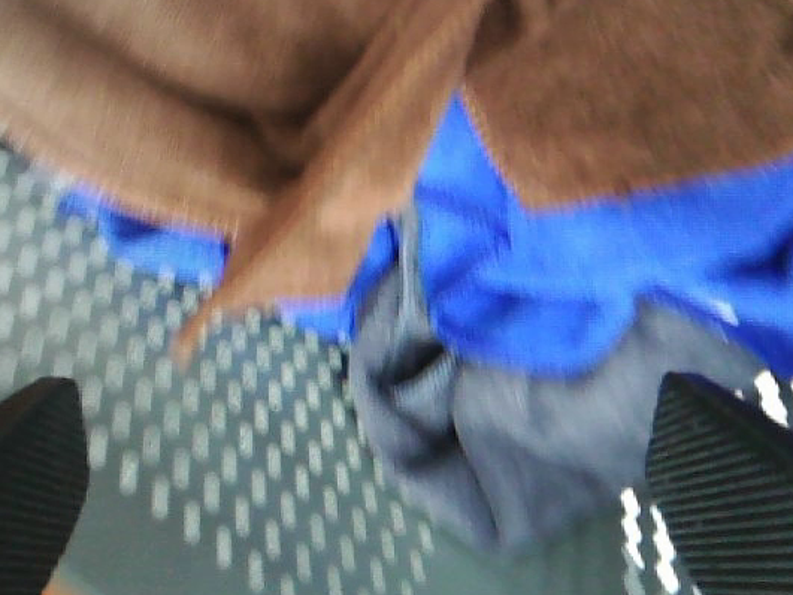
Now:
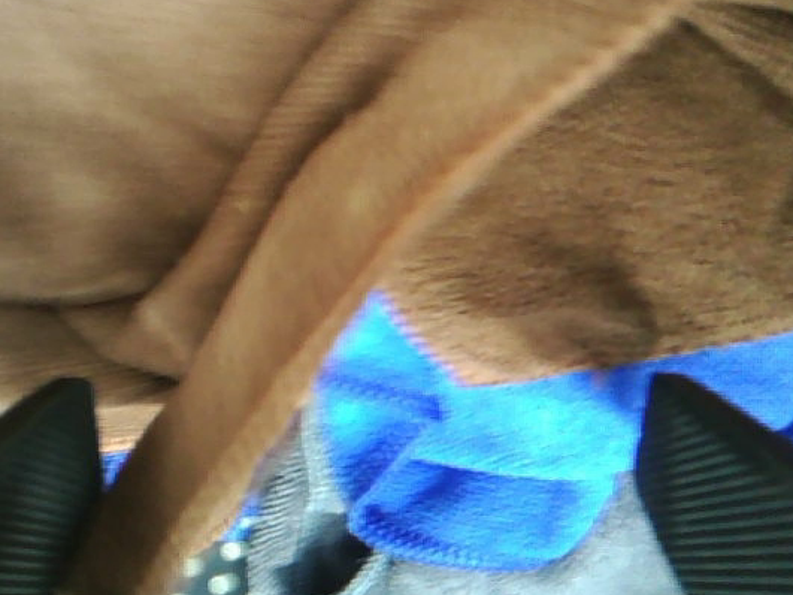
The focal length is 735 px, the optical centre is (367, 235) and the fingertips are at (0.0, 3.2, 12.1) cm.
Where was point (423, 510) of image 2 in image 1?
[484, 321]
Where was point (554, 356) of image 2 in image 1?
[593, 178]
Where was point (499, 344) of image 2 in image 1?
[554, 166]
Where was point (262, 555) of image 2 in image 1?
[360, 351]
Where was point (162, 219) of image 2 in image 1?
[338, 46]
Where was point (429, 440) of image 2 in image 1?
[495, 257]
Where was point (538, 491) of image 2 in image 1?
[573, 308]
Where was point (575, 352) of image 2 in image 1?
[609, 177]
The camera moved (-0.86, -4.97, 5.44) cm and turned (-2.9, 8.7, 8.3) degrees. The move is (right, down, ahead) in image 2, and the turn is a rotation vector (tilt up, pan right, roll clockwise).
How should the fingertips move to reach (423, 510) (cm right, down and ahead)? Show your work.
In image 1: (484, 321)
Lens distortion: small
With the camera's turn undone = (484, 321) rotated by (2.9, -8.7, -8.3) degrees = (380, 273)
Shift in y = 273 - 510 = -237 px
Pixels from centre = 273 - 235 = 38 px
Depth = (focal length * move down - pixels from centre * move ahead) / shift = (735 * (-4.97) - 38 * 5.44) / (-237) = (-3652.95 - 206.72) / (-237) = -3859.67 / (-237) = 16.3 cm
Right of the camera = (x - centre x) * depth / focal length = (423 - 367) * 16.3 / 735 = 1.2 cm
Down from the camera = (y - centre y) * depth / focal length = (510 - 235) * 16.3 / 735 = 6.1 cm
Offset = (right, down, depth) - fingertips = (1.2, 6.1, 16.3) - (0.0, 3.2, 12.1) = (1.2, 2.9, 4.2) cm
Would the fingertips close on that exact spot? no
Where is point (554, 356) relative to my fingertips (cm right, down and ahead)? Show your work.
In image 1: (593, 178)
Lens distortion: small
With the camera's turn undone = (593, 178) rotated by (2.9, -8.7, -8.3) degrees = (464, 120)
Shift in y = 120 - 356 = -236 px
Pixels from centre = 120 - 235 = -115 px
Depth = (focal length * move down - pixels from centre * move ahead) / shift = (735 * (-4.97) - (-115) * 5.44) / (-236) = (-3652.95 - (-625.6)) / (-236) = -3027.35 / (-236) = 12.8 cm
Right of the camera = (x - centre x) * depth / focal length = (554 - 367) * 12.8 / 735 = 3.3 cm
Down from the camera = (y - centre y) * depth / focal length = (356 - 235) * 12.8 / 735 = 2.1 cm
Offset = (right, down, depth) - fingertips = (3.3, 2.1, 12.8) - (0.0, 3.2, 12.1) = (3.3, -1.1, 0.7) cm
Would the fingertips close on that exact spot? maybe
